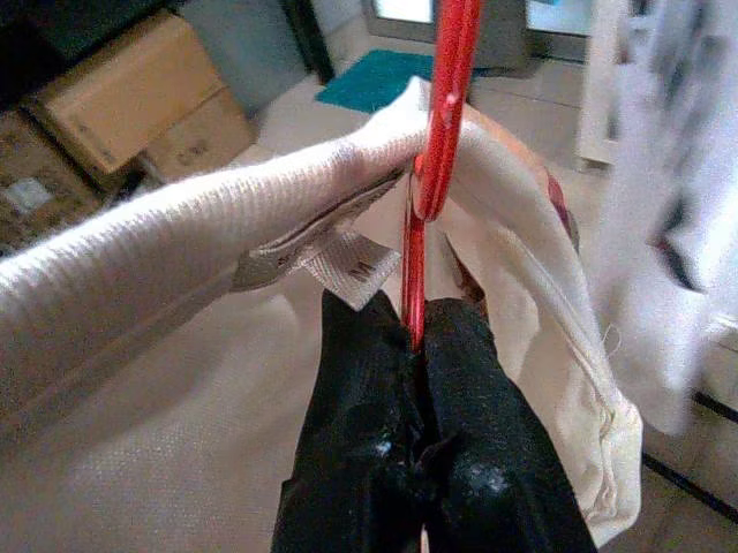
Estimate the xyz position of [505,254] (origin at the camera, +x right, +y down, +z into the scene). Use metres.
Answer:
(0.041, -0.005, 0.135)

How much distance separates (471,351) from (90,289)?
57 mm

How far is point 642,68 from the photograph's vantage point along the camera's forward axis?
1.335 ft

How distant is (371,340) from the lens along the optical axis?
0.072 metres

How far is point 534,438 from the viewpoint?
6.2 centimetres

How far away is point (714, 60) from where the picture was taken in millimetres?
322

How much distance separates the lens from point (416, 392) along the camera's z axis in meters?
0.067

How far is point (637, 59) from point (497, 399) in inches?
18.16

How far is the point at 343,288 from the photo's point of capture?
78 millimetres

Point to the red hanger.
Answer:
[435, 173]

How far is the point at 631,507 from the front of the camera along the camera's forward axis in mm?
222

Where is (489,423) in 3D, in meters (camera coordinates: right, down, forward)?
(0.016, 0.020, 0.061)

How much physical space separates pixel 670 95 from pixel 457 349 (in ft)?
1.370

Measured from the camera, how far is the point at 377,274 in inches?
3.19
